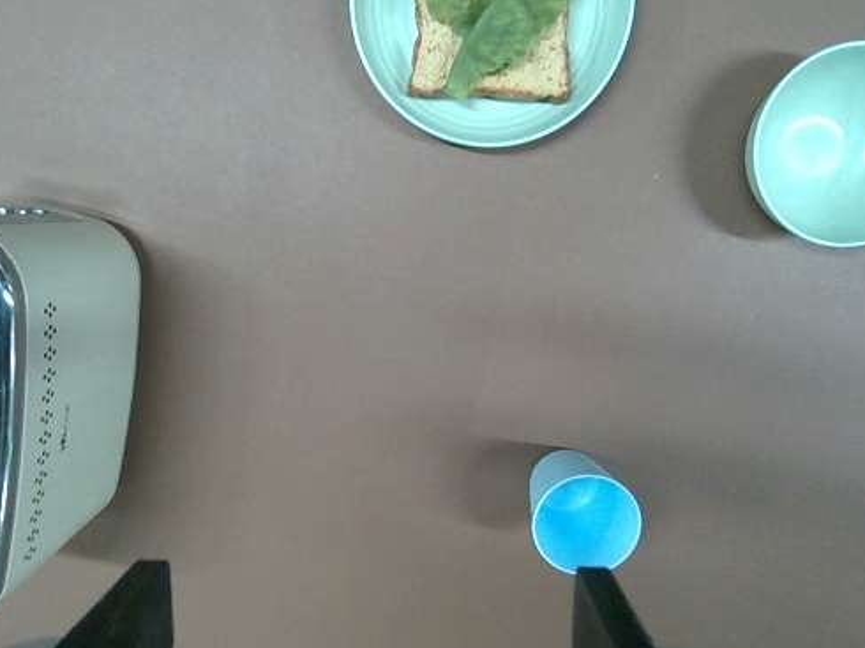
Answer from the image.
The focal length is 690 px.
lens-to-cup at pixel x=585, y=514 distance (cm): 54.4
left/right shift for the cup at pixel x=585, y=514 (cm): right by 14.4
